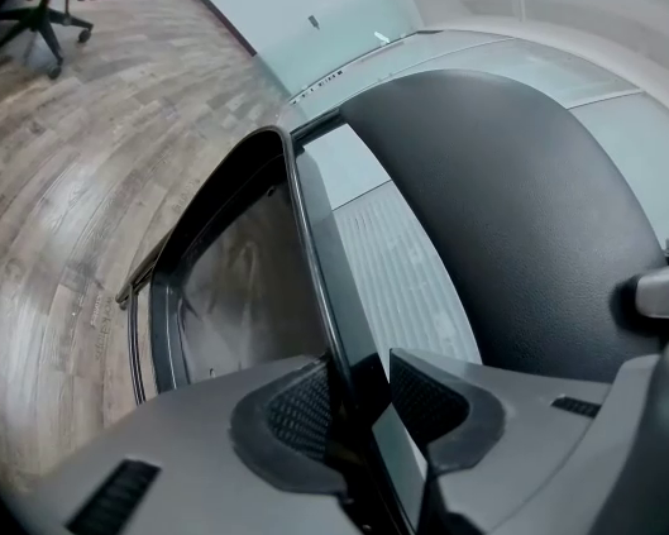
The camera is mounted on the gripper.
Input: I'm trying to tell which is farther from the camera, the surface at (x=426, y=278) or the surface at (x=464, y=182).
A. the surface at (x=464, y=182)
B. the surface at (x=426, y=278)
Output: B. the surface at (x=426, y=278)
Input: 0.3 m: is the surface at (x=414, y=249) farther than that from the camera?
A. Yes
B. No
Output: A. Yes
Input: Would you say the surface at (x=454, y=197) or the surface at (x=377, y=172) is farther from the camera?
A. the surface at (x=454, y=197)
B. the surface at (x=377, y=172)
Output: B. the surface at (x=377, y=172)
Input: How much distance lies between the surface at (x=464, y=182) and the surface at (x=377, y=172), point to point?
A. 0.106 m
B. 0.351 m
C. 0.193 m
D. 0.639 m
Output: D. 0.639 m
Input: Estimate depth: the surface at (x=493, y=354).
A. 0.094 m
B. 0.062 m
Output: A. 0.094 m
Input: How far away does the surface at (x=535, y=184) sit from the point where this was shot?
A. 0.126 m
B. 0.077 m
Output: B. 0.077 m
